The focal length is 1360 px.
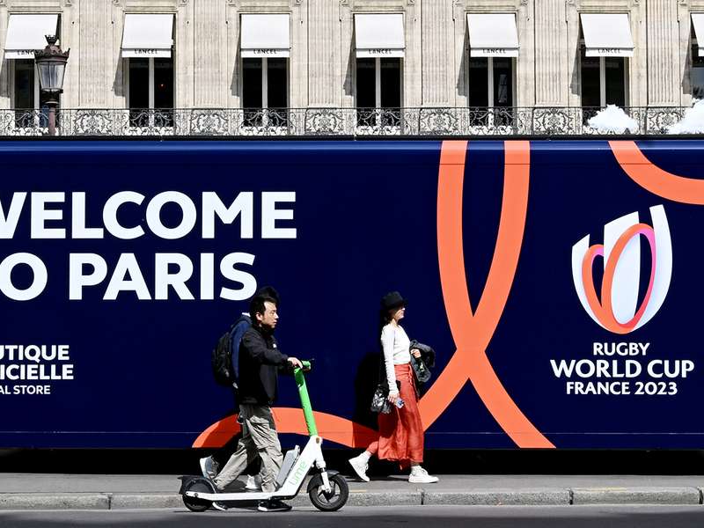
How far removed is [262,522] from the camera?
9.86 m

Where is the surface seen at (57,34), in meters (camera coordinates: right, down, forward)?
(-6.49, -5.05, 29.90)

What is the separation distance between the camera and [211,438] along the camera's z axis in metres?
11.9

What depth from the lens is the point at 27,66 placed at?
99.2 ft

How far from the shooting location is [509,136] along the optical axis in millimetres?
12537

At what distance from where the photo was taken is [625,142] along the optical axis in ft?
39.3

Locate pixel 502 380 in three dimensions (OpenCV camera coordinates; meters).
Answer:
(1.31, 1.02, 11.86)

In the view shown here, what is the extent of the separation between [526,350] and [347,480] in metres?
1.93

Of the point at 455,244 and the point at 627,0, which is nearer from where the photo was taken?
the point at 455,244

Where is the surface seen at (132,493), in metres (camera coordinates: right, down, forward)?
(-1.74, 1.82, 10.77)

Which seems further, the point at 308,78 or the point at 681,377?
the point at 308,78

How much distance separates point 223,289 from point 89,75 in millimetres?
18901

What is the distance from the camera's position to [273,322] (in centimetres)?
1032

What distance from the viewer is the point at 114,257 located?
11.9 meters

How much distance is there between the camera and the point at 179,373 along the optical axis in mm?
11924

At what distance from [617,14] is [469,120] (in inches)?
164

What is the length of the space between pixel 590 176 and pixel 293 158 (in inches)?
103

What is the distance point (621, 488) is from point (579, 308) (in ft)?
5.65

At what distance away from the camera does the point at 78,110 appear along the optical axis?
2934 centimetres

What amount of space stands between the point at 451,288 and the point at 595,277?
1.25m

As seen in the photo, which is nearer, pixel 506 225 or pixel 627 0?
pixel 506 225
